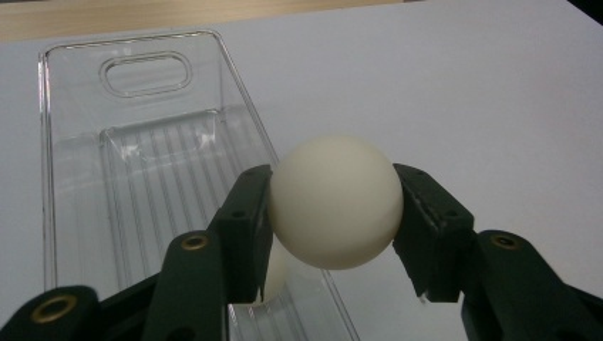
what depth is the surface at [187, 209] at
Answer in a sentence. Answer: It's about 0.212 m away.
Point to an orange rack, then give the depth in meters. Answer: This photo doesn't show any orange rack.
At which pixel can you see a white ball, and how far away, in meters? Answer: [334, 192], 0.071 m
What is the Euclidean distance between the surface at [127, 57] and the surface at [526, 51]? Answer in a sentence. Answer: It's about 0.453 m.
